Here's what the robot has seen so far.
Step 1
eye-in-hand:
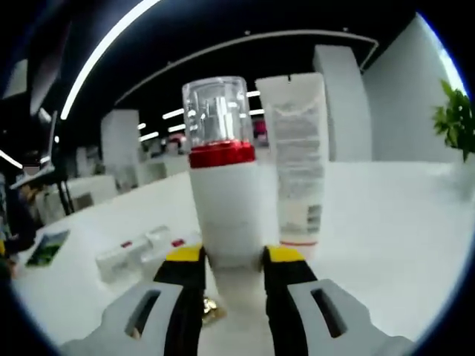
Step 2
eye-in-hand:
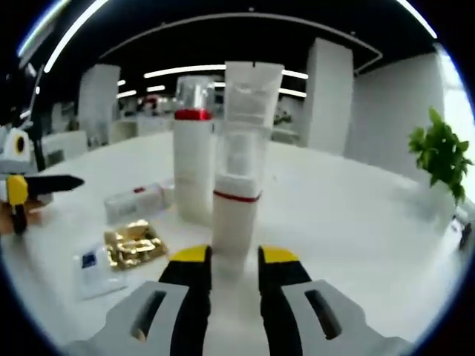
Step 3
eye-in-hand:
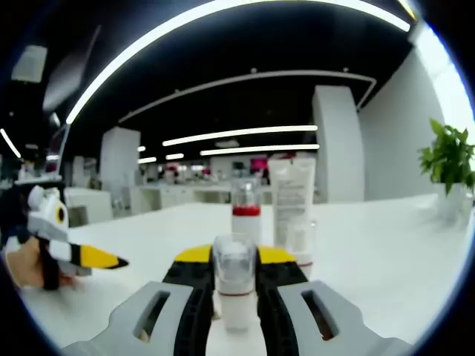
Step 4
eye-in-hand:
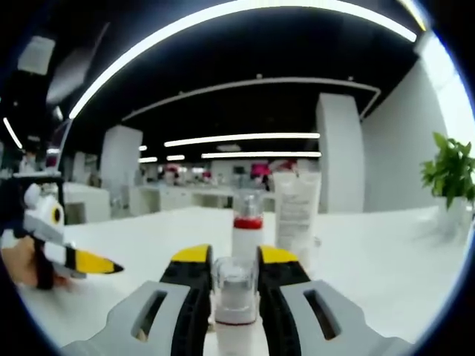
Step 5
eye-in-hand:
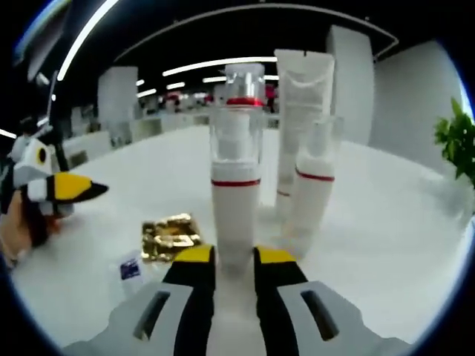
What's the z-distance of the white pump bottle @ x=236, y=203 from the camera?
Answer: Its depth is about 8.4 centimeters.
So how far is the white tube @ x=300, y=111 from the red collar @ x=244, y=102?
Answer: Around 5.3 centimeters, point to point.
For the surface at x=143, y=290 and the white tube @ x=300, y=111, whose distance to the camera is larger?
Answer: It would be the white tube @ x=300, y=111.
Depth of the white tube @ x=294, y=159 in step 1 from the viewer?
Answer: Roughly 12.0 centimeters from the viewpoint.
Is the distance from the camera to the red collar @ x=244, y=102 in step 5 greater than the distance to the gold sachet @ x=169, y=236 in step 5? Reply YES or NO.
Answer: NO.
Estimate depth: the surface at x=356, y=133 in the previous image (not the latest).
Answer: Depth: 205.5 centimeters.
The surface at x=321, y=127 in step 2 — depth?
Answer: It's 221.9 centimeters away.
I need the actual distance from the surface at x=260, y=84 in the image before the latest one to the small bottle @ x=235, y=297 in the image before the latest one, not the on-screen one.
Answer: My estimate is 300.5 centimeters.
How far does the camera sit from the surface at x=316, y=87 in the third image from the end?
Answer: 225.4 centimeters.
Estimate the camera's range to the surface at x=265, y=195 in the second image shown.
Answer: It's roughly 28.4 centimeters from the lens.
